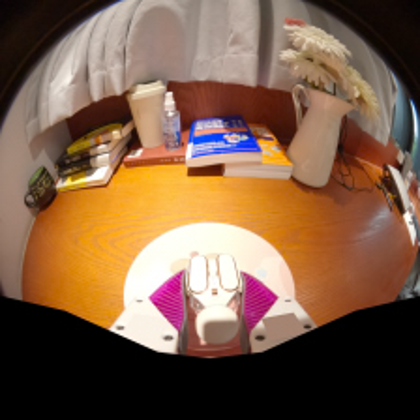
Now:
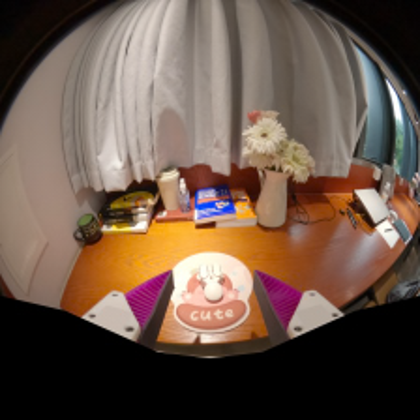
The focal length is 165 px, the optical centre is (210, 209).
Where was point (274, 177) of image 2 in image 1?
[329, 104]
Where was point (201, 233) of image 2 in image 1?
[197, 184]
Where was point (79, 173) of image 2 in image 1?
[36, 117]
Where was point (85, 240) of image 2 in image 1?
[38, 205]
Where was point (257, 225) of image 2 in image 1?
[292, 180]
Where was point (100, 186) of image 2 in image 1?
[46, 121]
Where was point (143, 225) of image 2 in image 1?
[103, 173]
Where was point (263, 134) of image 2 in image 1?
[317, 38]
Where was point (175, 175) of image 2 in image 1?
[158, 88]
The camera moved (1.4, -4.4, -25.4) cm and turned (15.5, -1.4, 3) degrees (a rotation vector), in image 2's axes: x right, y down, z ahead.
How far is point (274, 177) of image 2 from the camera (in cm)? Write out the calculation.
Same point in image 1: (329, 104)
Lens distortion: too large to triangulate
Estimated depth ≈ 48.2 cm
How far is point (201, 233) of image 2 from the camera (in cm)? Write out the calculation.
Same point in image 1: (197, 184)
Lens distortion: small
Corrected for the turn = (197, 184) rotated by (-15.5, 1.4, -3) degrees = (201, 230)
Disparity in y = 230 - 233 = -3 px, too small to triangulate
Estimated depth ≈ 56.9 cm
